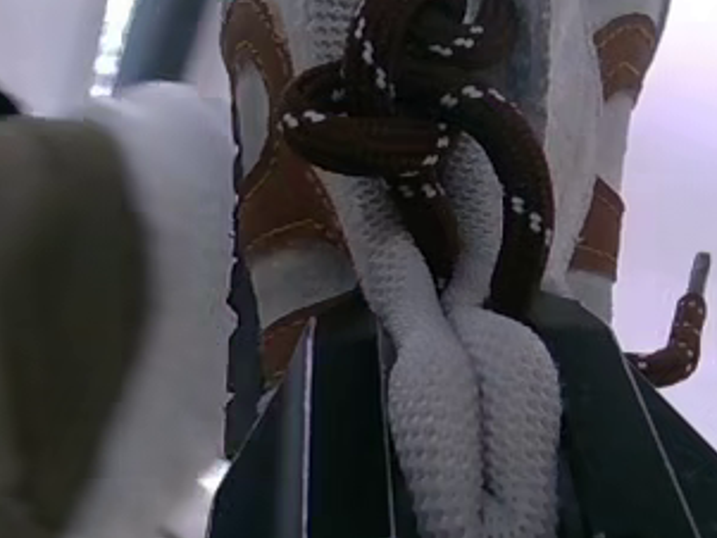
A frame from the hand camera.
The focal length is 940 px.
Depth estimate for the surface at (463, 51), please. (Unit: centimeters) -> 7.8
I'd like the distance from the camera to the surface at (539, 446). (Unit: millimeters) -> 65
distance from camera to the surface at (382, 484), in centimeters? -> 6.2
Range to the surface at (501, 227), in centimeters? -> 7.7
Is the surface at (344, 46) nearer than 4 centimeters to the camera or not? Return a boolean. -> False
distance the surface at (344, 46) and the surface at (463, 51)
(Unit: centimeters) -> 1.0
